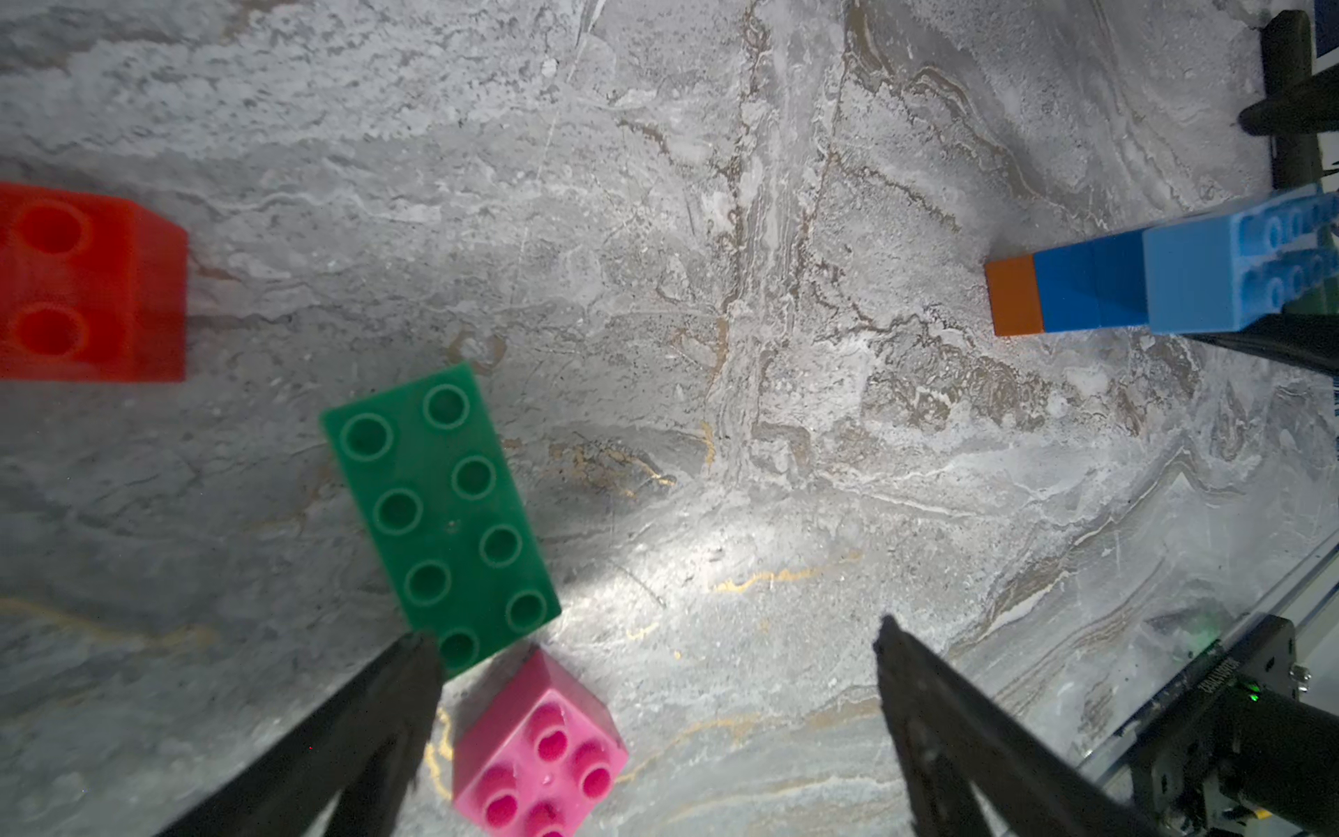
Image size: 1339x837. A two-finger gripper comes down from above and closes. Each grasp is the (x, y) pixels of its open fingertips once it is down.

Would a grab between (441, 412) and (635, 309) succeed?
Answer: No

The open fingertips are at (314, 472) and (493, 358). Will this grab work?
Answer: Yes

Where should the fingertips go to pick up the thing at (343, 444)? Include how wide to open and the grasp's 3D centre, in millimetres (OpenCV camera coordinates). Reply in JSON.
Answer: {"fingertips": [[338, 562], [554, 465]], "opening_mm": 53, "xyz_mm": [-52, 27, 119]}

